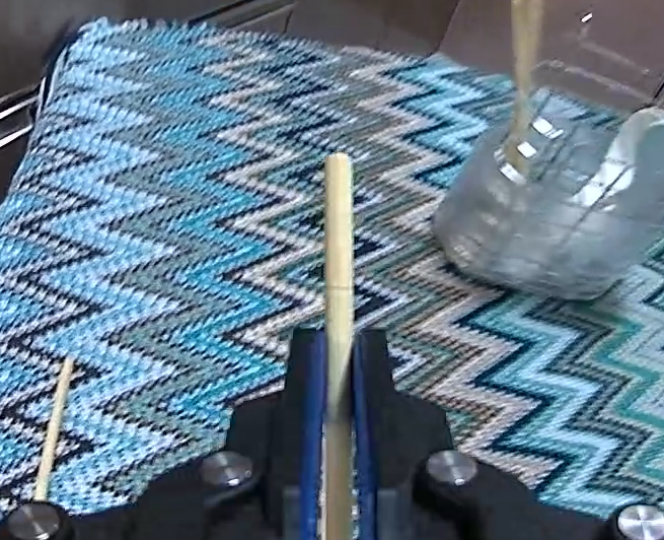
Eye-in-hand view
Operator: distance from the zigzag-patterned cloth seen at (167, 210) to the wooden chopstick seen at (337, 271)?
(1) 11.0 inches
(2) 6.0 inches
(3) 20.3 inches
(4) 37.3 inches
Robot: 1
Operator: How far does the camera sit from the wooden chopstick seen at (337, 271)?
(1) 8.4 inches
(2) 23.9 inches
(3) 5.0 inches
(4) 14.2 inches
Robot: 3
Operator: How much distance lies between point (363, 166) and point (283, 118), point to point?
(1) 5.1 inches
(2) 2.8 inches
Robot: 2
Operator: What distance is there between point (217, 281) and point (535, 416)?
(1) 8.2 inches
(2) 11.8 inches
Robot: 1
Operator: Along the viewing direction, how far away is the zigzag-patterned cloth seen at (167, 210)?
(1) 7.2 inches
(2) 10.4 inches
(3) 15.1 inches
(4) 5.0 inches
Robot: 3
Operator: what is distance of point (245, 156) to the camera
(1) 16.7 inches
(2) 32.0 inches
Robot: 1
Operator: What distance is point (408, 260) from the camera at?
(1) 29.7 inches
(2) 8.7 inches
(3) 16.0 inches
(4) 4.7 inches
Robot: 3
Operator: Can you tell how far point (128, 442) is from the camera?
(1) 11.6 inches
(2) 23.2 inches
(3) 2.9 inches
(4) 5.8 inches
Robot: 1
